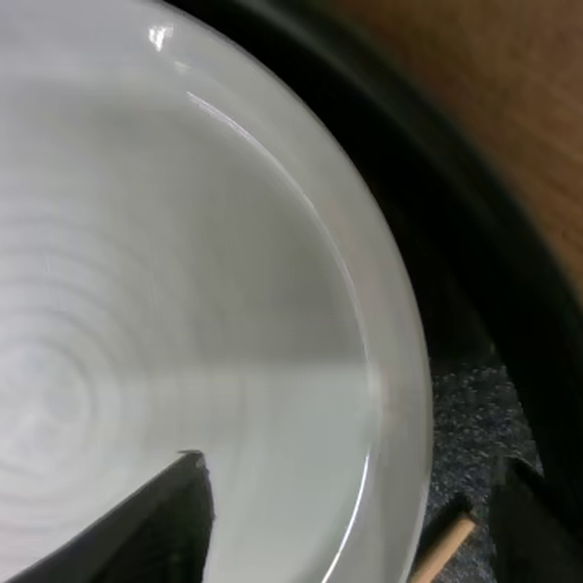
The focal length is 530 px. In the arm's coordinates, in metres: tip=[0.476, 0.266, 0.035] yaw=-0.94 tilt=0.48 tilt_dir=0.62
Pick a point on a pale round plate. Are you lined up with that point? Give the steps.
Pale round plate: pixel (125, 293)
Spot straight below the gripper: (349, 441)
Error right in the image ≈ -0.054 m
Error up in the image ≈ 0.035 m
Image right, in the arm's axes = (cos(yaw), sin(yaw)) = (cos(-0.94), sin(-0.94)) = (0.590, -0.808)
Image up, in the arm's axes = (-sin(yaw), cos(yaw)) = (0.808, 0.590)
Move = error right × image right + error up × image up = -0.054 × (0.590, -0.808) + 0.035 × (0.808, 0.590) = (-0.004, 0.064) m
New position = tip + move = (0.476, 0.266) + (-0.004, 0.064) = (0.472, 0.330) m
Distance to move = √((-0.004)² + 0.064²) = 0.064 m
Lined up (within 0.02 m)? 0.064 ≥ 0.02, so no
